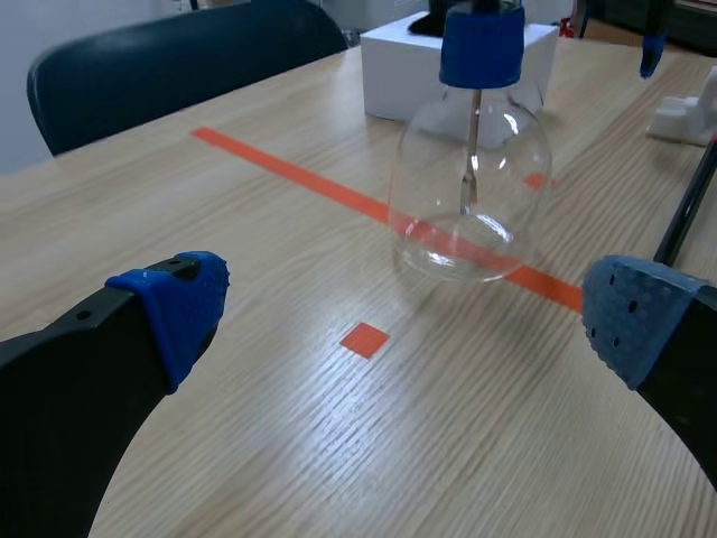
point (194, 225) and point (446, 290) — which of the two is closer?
point (446, 290)

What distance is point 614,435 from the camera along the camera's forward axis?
0.625ft

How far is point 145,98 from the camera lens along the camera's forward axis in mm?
489

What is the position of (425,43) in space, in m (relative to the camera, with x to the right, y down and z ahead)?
(0.056, -0.208, 0.390)

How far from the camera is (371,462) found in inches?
7.34

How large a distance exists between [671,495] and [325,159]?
333 mm

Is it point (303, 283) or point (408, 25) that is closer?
point (303, 283)

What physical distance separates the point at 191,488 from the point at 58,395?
0.453ft

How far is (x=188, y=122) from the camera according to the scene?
0.472 m

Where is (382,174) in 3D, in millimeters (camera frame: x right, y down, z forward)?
(17, -87, 372)

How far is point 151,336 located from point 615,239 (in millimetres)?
298

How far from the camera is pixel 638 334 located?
0.290 ft

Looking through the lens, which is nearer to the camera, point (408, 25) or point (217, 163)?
point (217, 163)

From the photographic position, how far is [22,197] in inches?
14.48

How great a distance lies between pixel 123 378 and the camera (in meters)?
0.079

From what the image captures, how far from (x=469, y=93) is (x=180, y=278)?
6.93 inches

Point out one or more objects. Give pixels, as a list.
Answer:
- glass flask [471,191]

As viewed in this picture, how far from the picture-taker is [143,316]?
0.084 meters
